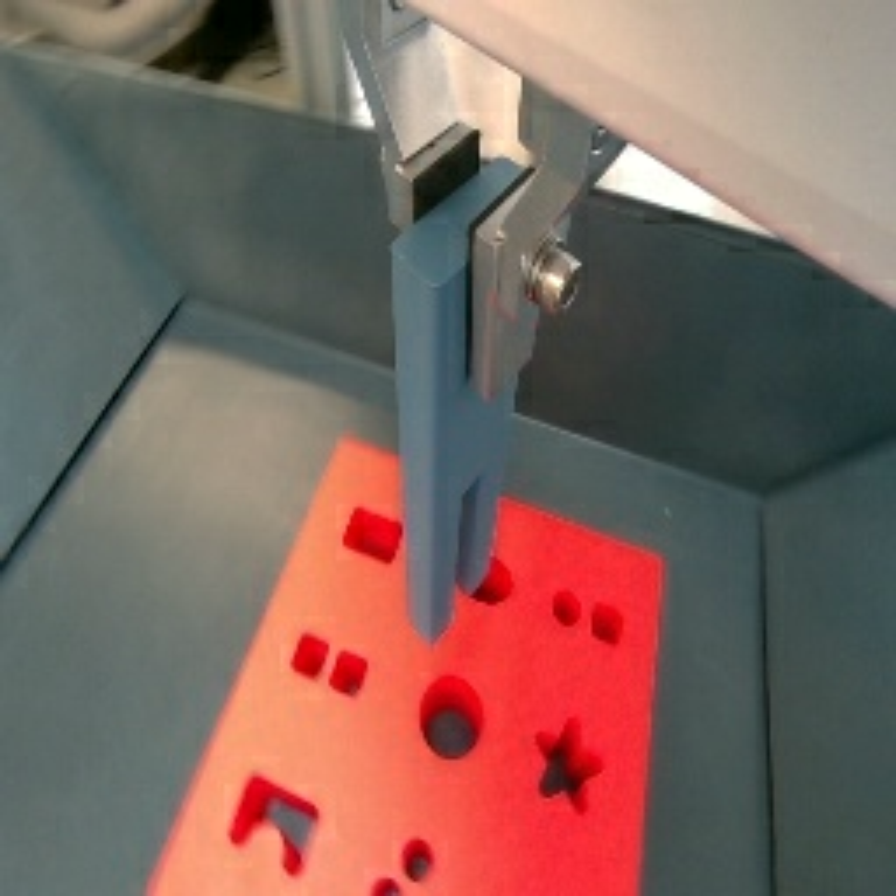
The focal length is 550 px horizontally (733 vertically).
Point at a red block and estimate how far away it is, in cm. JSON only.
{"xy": [351, 754], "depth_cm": 29.4}
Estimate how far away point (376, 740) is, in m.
0.298
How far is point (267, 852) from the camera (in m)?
0.272
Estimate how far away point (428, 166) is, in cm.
12.4
